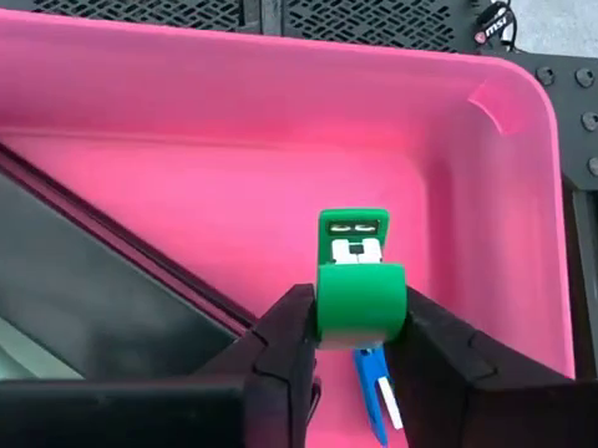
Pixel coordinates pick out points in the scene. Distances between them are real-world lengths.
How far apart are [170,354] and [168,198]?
2.94 inches

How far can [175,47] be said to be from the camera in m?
0.13

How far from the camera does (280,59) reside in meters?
0.13

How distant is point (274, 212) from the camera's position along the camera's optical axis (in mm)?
175

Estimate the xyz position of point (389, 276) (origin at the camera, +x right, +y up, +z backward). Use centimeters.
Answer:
(1.9, -1.1, -8.3)

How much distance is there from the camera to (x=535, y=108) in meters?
0.13

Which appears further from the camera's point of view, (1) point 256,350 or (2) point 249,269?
(2) point 249,269

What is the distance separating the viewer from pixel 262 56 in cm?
13.1

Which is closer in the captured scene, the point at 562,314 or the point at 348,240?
the point at 348,240

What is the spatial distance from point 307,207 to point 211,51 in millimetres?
75

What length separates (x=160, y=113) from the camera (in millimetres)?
160

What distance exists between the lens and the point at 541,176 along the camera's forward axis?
13.1cm

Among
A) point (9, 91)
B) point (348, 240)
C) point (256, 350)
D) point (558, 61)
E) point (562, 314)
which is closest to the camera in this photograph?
point (256, 350)

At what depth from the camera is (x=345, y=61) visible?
0.13 metres

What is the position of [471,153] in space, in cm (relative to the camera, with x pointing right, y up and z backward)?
(7.1, 2.9, -16.6)

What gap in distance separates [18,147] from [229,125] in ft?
0.28

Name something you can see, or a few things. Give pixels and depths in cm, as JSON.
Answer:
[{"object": "pink bin", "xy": [505, 213], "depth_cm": 14.8}, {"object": "green remover", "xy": [358, 285], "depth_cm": 8.3}]

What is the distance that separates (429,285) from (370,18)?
133 mm
